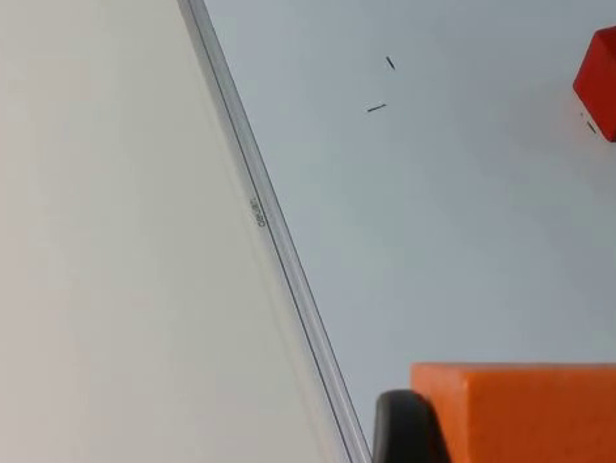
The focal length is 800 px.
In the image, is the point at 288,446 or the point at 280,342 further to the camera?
the point at 280,342

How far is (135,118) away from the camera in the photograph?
21.15 inches

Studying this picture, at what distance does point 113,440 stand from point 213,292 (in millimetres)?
97

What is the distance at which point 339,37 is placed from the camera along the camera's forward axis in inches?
22.19

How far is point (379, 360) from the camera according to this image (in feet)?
1.416

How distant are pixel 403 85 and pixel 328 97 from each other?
0.051 metres

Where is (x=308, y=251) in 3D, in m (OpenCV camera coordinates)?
(0.000, 0.012, 0.470)

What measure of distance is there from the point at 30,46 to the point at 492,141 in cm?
33.2

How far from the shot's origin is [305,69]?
0.548 m

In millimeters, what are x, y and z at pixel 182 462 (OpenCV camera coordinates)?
(-64, 117, 410)

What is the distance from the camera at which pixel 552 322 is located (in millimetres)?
440

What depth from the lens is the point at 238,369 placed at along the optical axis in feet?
1.432

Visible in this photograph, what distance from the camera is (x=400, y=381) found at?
0.425 metres

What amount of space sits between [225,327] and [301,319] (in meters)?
0.043

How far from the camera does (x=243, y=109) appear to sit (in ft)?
1.747

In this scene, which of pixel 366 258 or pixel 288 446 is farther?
pixel 366 258

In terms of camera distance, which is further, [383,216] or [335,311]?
[383,216]
